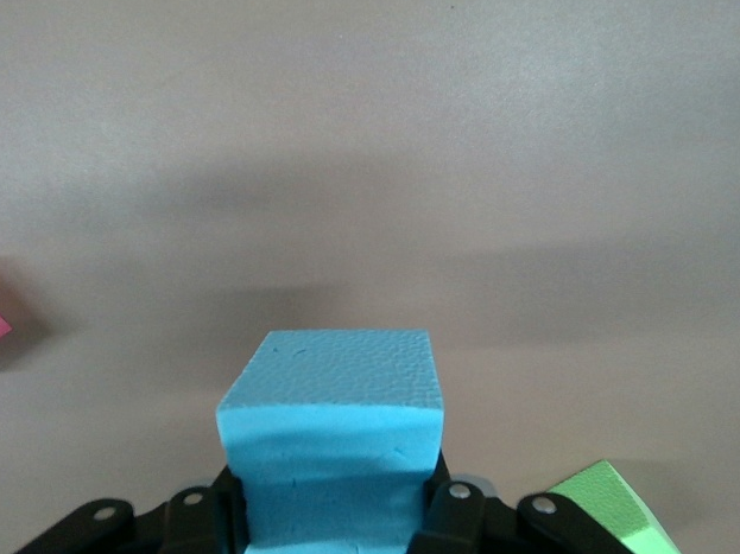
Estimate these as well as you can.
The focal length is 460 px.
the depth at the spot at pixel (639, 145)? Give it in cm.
about 26.0 cm
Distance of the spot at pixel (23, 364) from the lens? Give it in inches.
about 12.6 in
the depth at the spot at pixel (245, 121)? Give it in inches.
about 10.4 in
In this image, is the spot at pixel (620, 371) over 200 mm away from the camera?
yes
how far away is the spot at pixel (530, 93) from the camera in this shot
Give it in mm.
about 254 mm
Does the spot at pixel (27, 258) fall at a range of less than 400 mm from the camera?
yes
